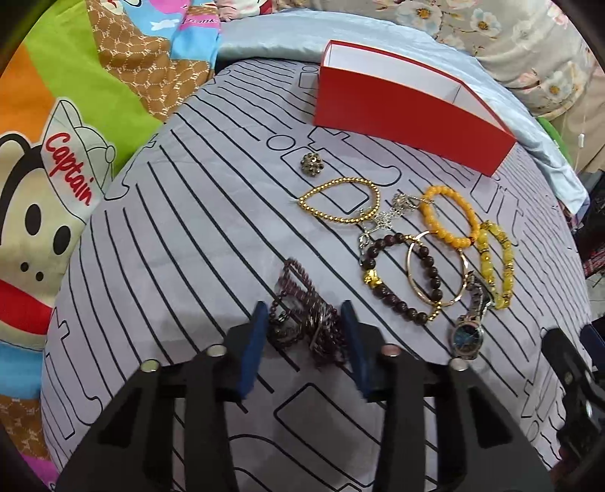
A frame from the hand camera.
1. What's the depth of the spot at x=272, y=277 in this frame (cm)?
Maybe 13.6 centimetres.
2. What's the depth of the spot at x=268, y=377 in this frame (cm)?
Maybe 10.9 centimetres.
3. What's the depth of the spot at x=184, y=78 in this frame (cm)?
Maybe 28.1 centimetres.
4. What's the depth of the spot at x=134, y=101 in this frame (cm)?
Maybe 21.4 centimetres.
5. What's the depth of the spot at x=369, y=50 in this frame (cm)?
Maybe 24.8 centimetres.
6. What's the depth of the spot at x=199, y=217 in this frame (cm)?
Maybe 15.0 centimetres.
